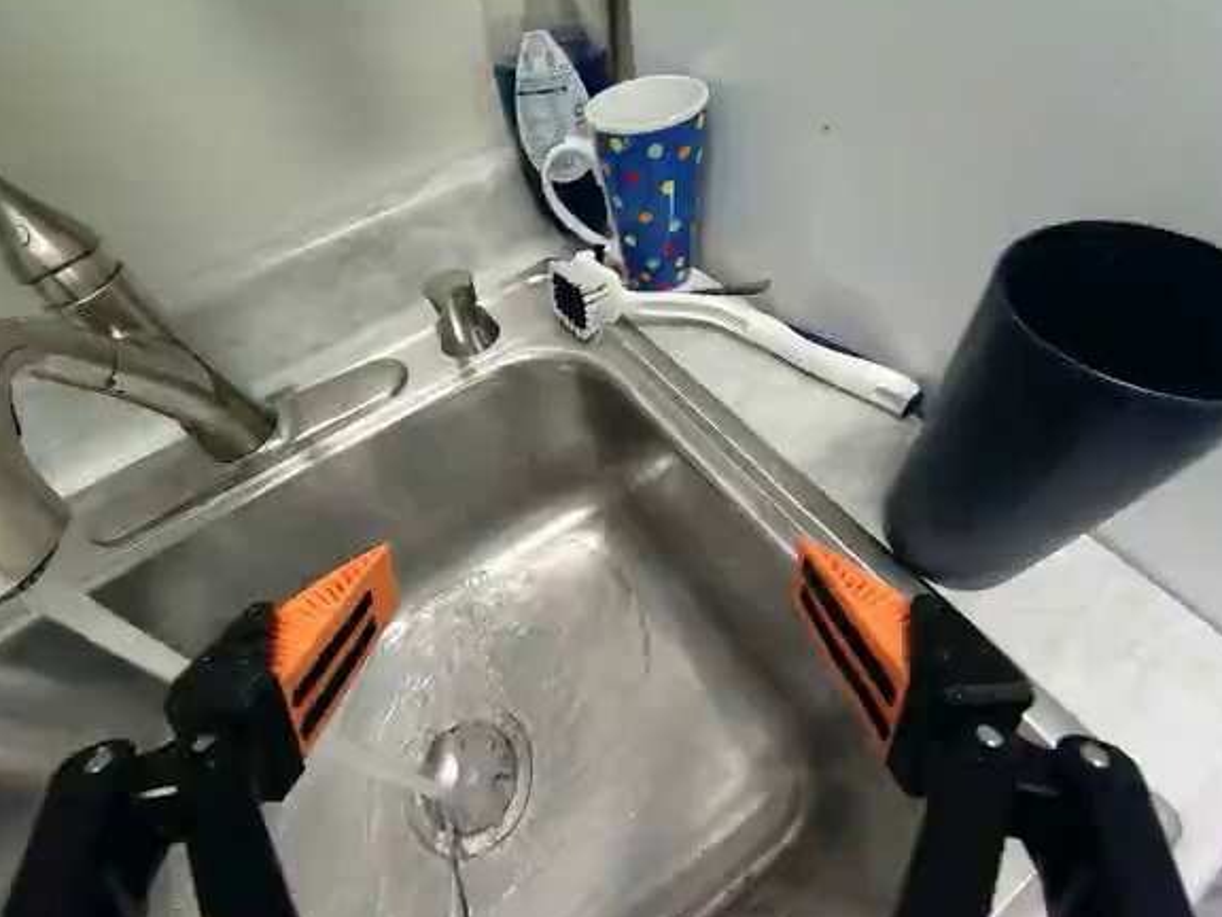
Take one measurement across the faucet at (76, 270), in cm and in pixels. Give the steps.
True size ≈ 4.4 cm
Opposite edges: (47, 303), (101, 243)
Size in pixels = √((101 - 47)² + (303 - 243)²) = 81 px
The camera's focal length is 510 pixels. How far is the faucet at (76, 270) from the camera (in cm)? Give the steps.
Depth = focal length · true size / size in pixels = 510 · 4.4 / 81 = 27.7 cm
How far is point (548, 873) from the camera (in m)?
0.389
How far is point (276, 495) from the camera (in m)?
0.393
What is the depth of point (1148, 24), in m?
0.166
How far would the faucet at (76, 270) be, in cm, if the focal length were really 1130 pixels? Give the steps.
Depth = focal length · true size / size in pixels = 1130 · 4.4 / 81 = 61.4 cm
